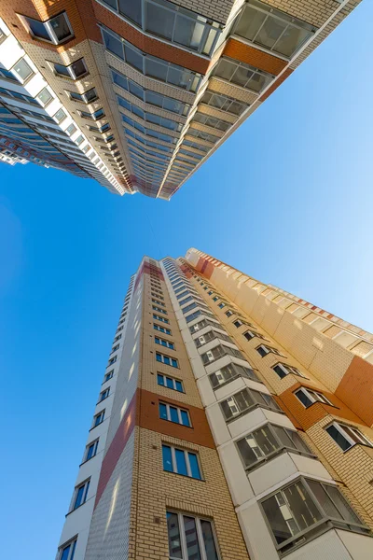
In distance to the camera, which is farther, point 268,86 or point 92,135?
point 92,135

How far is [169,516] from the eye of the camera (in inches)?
324

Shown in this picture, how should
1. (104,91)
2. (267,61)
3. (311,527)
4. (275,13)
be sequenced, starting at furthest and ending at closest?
(104,91) → (267,61) → (275,13) → (311,527)

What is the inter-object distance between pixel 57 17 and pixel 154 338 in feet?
63.2

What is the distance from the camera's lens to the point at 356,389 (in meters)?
15.9

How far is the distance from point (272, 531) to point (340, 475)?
14.9 feet

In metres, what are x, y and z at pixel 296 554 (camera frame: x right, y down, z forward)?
(2.99, 7.50, 7.36)

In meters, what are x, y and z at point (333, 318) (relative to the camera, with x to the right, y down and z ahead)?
(20.80, 5.48, 38.19)

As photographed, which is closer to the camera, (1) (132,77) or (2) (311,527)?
(2) (311,527)

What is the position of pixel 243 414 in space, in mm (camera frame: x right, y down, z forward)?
(2677, 6291, 12586)

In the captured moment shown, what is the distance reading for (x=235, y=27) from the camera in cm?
1259

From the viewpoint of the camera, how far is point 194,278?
49.6 m

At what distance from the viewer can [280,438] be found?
11039 millimetres

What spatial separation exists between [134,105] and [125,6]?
8.04 m

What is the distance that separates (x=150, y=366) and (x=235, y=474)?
295 inches

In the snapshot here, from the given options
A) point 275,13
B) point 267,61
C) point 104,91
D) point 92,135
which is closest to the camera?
point 275,13

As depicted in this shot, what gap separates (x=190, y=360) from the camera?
64.6 feet

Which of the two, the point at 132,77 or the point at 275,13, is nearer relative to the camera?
the point at 275,13

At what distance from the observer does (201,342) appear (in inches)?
832

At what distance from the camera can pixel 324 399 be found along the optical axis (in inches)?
606

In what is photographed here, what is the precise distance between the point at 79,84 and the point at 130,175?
27.0 meters

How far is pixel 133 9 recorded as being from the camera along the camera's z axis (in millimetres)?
10633

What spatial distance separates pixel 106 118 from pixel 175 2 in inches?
616
